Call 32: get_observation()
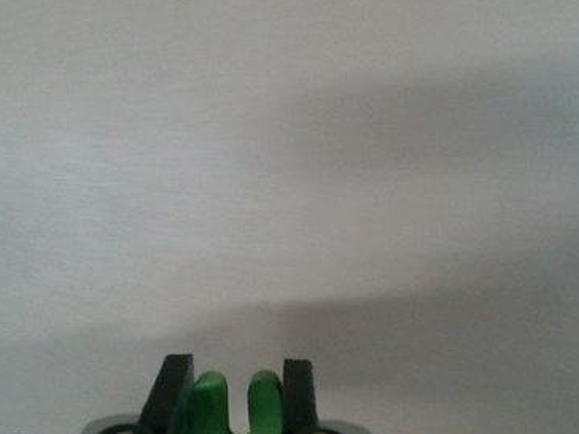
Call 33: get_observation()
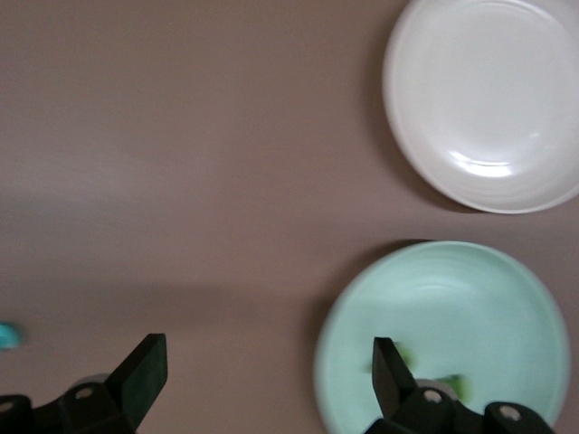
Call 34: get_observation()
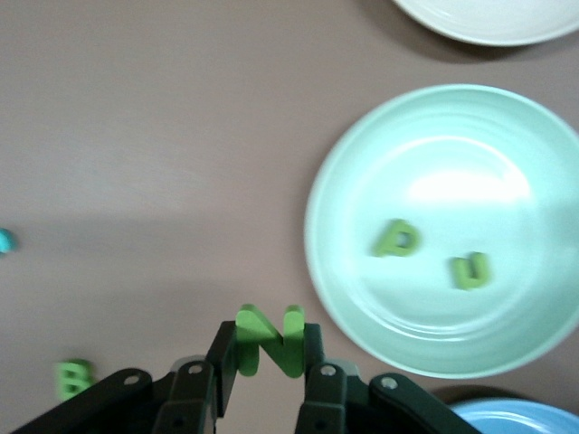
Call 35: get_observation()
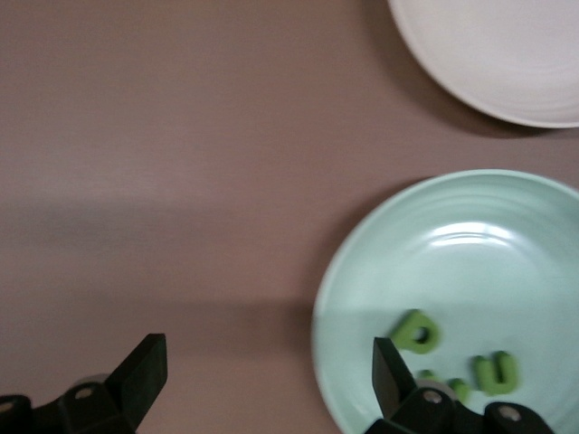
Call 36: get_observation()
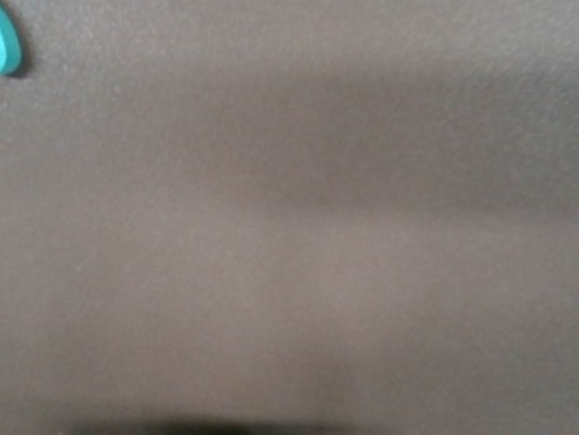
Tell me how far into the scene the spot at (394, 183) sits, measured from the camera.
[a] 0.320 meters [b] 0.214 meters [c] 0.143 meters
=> c
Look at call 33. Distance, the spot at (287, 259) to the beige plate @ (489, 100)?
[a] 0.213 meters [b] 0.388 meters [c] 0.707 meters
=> a
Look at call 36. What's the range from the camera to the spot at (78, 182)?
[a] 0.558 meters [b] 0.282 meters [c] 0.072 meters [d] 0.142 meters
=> d
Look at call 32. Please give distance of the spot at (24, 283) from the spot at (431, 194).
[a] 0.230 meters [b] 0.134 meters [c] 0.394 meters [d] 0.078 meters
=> b
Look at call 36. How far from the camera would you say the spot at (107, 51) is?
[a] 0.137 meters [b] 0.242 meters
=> a
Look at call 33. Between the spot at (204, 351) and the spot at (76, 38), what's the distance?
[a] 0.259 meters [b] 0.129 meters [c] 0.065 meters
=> a
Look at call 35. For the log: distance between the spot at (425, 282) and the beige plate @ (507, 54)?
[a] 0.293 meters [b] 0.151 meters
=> b
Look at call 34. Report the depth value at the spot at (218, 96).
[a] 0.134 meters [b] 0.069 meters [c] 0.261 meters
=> c
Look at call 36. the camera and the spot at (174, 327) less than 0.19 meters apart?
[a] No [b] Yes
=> b
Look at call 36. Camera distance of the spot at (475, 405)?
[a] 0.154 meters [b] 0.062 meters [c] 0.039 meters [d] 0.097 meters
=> a
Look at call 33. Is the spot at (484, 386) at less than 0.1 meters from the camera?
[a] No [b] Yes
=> a
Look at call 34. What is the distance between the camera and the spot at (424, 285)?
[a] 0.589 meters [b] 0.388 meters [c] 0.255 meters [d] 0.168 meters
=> c
